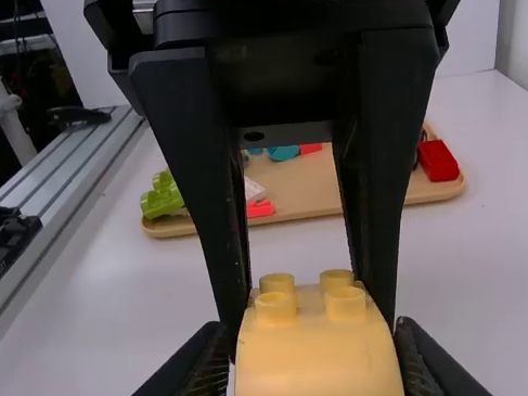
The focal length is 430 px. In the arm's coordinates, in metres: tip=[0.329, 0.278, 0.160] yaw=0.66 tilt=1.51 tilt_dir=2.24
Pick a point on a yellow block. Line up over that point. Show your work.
Yellow block: at (318, 375)
Spot straight below the gripper: (309, 342)
Error right in the picture ≈ 0.002 m
Error up in the picture ≈ -0.013 m
Picture right, in the arm's axes = (cos(yaw), sin(yaw)) = (cos(0.66), sin(0.66)) = (0.790, 0.613)
Picture up, in the arm's axes = (-sin(yaw), cos(yaw)) = (-0.613, 0.790)
Move = error right * picture right + error up * picture up = 0.002 * (0.790, 0.613) + (-0.013) * (-0.613, 0.790) = (0.010, -0.009) m
New position = tip + move = (0.329, 0.278) + (0.010, -0.009) = (0.339, 0.269) m
Distance to move = sqrt(0.010^2 + (-0.009)^2) = 0.013 m
Lined up already (within 0.02 m)? 0.013 < 0.02, so yes
